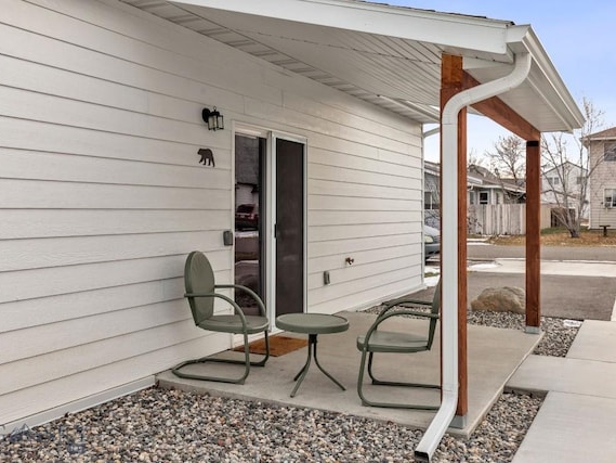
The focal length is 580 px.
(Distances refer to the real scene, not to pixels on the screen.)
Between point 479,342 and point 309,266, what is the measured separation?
6.37 feet

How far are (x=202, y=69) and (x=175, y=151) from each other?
2.51 feet

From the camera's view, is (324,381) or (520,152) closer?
(324,381)

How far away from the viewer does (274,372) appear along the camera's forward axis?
4.42 metres

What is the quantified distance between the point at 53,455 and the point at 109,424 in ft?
1.59

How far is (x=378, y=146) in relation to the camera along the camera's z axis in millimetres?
8077

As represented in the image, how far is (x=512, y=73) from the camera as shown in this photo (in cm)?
328

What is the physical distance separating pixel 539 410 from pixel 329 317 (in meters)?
1.52

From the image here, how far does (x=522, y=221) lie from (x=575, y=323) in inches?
752

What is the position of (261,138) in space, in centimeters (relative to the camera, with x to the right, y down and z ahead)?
(-45, -90, 565)

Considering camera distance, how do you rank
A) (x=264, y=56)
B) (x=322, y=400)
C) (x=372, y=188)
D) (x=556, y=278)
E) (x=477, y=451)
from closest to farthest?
(x=477, y=451), (x=322, y=400), (x=264, y=56), (x=372, y=188), (x=556, y=278)

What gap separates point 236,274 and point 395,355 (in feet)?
5.20

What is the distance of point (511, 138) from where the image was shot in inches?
1021

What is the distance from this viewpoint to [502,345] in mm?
5473

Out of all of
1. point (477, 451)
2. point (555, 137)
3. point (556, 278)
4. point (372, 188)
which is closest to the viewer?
point (477, 451)

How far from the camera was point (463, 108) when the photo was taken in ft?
11.0

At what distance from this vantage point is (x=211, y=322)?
4249mm

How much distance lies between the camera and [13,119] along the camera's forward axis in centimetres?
331

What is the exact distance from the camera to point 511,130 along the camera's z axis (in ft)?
16.2

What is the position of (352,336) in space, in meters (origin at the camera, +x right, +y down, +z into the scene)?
(0.43, 1.03, 5.72)

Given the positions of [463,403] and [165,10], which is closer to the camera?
[463,403]

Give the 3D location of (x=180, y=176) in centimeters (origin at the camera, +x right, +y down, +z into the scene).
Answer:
(-100, -43, 454)

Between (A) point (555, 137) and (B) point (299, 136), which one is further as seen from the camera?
(A) point (555, 137)
